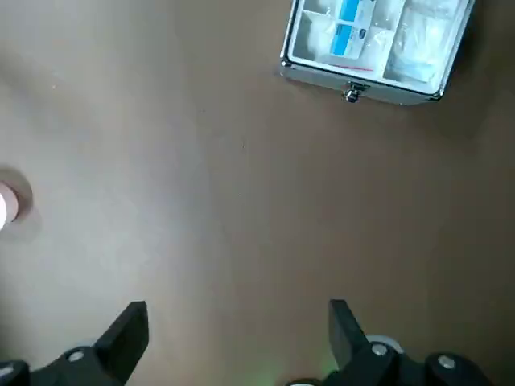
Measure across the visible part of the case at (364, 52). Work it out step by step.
True span: about 25.3 cm
Edge pixels: (282, 52), (456, 52)
Span in the image = 456 - 282 = 174 px
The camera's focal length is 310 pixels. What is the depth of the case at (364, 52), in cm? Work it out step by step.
Distance = focal length * true span / span in the image = 310 * 25.3 / 174 = 45.1 cm
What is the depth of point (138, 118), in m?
0.60
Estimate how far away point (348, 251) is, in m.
0.64
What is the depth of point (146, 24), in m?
0.57
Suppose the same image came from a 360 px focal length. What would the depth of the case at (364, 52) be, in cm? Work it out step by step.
Distance = focal length * true span / span in the image = 360 * 25.3 / 174 = 52.3 cm
